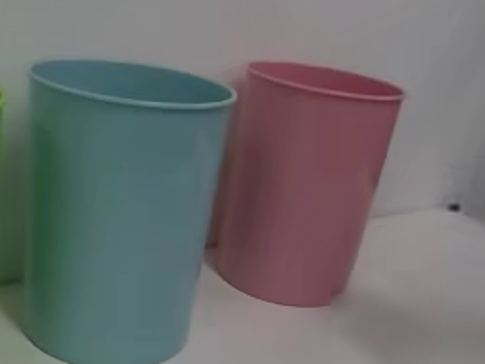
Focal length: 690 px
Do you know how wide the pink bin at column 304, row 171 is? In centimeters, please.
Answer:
13.7 centimeters
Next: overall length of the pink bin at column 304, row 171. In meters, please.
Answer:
0.250 meters
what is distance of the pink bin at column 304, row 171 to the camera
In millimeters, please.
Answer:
623 millimeters
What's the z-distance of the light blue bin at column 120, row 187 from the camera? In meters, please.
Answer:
0.466 meters
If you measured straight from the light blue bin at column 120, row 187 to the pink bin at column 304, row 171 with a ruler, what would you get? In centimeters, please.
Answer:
22.1 centimeters
